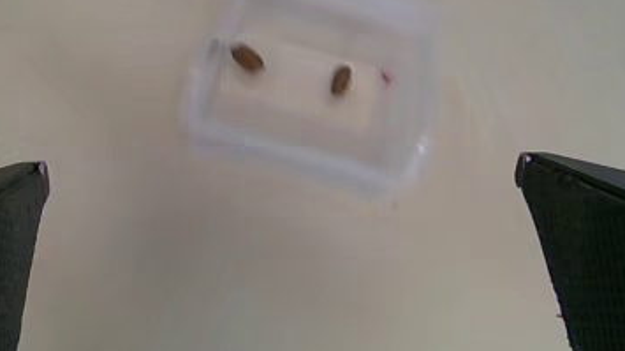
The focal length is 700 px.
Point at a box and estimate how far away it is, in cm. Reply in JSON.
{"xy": [316, 94], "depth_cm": 34.0}
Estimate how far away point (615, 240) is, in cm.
7.8
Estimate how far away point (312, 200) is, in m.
0.292
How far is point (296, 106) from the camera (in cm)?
33.1
